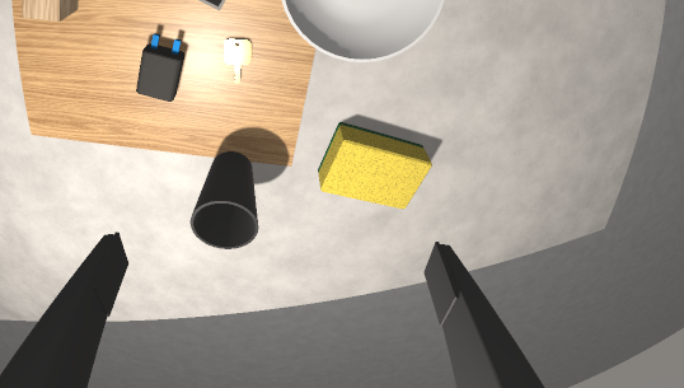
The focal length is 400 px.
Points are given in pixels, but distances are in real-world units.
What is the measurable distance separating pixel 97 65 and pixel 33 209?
276mm

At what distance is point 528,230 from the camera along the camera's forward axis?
62.3 cm

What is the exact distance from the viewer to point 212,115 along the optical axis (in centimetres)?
40.8

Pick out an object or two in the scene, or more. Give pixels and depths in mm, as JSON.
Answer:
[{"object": "cup", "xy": [226, 218], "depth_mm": 432}, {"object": "key", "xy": [237, 54], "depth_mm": 365}, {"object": "sponge", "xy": [373, 167], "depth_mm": 437}, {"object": "charger", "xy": [160, 70], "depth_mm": 340}]

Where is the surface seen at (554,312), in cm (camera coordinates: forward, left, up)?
(230.1, -139.9, -78.8)

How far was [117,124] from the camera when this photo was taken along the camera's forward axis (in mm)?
395

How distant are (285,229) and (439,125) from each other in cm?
24.3

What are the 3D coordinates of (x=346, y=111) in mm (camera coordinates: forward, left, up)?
(431, -6, 90)

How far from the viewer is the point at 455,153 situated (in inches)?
19.36

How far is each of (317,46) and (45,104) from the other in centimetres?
32.3

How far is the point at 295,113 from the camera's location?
42.2cm

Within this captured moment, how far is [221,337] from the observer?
1914 millimetres

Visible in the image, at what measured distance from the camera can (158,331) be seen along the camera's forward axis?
6.035ft

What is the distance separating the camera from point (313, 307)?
1.796 m
